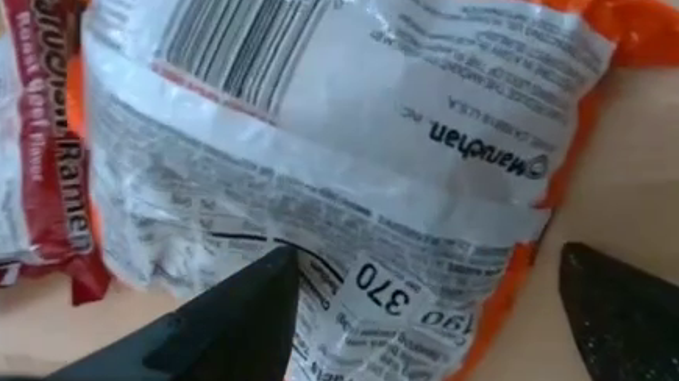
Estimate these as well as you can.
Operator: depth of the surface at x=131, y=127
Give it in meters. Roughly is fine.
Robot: 0.11 meters
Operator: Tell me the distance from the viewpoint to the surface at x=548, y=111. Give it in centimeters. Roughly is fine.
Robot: 8 centimeters
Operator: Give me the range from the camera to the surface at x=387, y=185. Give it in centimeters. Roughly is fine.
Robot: 9 centimeters
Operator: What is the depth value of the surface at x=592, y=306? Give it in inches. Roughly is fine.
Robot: 4 inches
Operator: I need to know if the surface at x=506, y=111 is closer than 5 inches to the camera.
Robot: yep
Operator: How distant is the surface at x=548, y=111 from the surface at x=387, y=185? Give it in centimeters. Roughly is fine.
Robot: 3 centimeters
